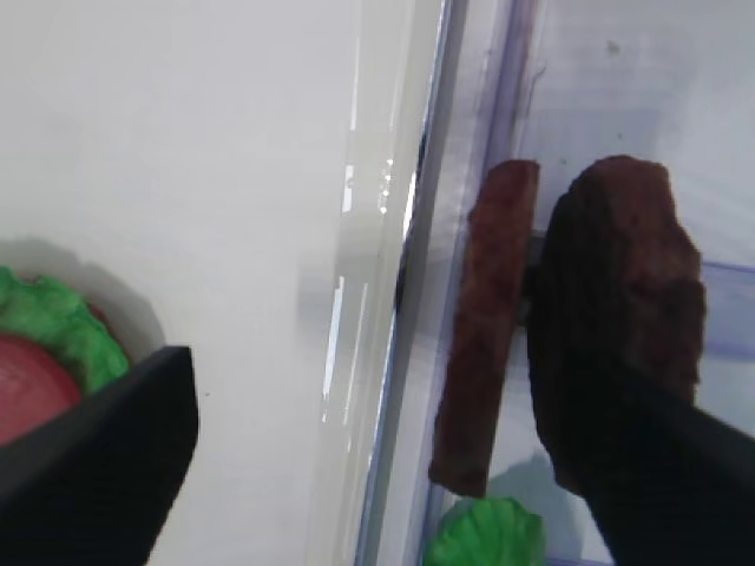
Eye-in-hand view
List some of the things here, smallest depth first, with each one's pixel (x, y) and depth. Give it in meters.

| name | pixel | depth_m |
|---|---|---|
| dark brown meat piece | [618, 274] | 0.122 |
| dark brown meat piece | [500, 221] | 0.126 |
| red tomato | [35, 389] | 0.191 |
| clear plastic container | [565, 86] | 0.198 |

